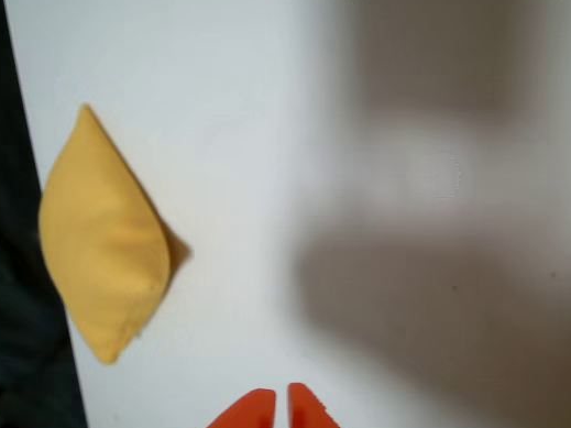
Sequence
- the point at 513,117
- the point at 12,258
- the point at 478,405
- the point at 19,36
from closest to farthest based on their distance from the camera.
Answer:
the point at 513,117, the point at 478,405, the point at 19,36, the point at 12,258

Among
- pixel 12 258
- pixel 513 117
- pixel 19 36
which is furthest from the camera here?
pixel 12 258

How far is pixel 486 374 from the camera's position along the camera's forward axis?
0.113 metres

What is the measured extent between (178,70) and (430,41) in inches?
3.22

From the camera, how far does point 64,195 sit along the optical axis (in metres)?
0.171

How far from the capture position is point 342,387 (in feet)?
0.464

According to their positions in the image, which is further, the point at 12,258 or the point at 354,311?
the point at 12,258

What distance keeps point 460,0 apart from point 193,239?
11.8 centimetres

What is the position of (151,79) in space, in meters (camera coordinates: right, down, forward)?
(-0.050, -0.050, 0.138)

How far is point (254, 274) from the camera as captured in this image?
0.474ft

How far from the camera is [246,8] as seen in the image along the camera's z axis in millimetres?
111

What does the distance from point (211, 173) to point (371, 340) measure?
0.261 feet

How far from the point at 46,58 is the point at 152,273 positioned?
0.111m

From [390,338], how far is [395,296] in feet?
0.051

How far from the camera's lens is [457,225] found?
0.103 metres

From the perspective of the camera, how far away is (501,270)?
102mm

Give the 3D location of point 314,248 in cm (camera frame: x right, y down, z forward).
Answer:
(0.9, 1.1, 12.8)

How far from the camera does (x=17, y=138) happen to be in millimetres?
307

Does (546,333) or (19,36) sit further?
(19,36)

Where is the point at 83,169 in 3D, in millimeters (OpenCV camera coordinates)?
(-89, -19, 163)

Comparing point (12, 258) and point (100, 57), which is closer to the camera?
point (100, 57)

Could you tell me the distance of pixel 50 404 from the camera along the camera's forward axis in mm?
524

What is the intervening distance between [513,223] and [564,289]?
20 mm
